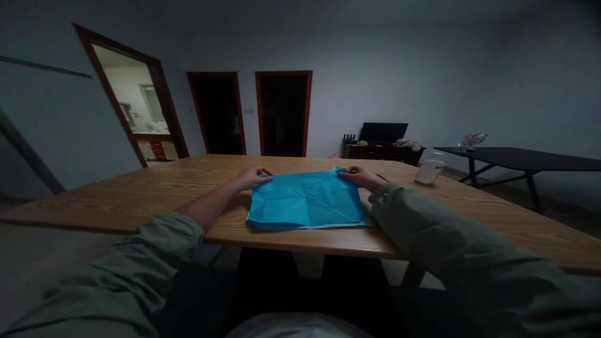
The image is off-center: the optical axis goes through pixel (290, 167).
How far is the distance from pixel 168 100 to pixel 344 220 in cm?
277.3

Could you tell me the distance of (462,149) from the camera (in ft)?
4.576

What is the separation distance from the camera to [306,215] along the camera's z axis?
0.345m

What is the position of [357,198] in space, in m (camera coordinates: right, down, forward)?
(0.169, 0.105, 0.372)

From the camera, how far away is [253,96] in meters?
2.347

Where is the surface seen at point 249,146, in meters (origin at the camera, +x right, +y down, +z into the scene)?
(-0.761, -0.515, 2.741)

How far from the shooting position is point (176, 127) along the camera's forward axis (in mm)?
2185

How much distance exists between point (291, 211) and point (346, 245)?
13.9cm

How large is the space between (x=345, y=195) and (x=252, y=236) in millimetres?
246

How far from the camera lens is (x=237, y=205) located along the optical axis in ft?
1.313

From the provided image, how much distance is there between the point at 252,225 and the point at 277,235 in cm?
6.7

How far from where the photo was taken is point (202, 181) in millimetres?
556

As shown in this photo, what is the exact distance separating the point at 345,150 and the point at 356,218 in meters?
2.270

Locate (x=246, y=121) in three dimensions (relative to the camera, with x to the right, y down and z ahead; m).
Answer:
(-0.762, -1.036, 2.548)

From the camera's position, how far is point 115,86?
2190 millimetres

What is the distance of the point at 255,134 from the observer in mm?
2597

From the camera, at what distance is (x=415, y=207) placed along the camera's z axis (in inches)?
10.17
